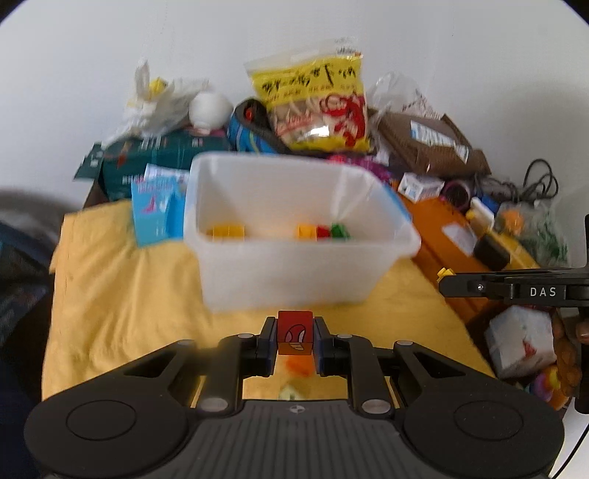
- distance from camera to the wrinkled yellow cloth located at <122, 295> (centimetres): 30.6
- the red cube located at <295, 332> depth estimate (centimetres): 13.3
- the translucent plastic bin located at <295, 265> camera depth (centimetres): 29.1
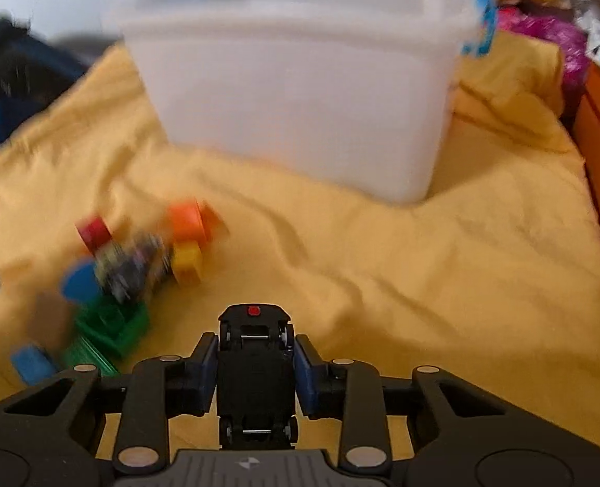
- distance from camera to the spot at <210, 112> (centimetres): 27.8
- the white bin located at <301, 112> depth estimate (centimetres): 23.9
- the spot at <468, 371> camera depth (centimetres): 17.3
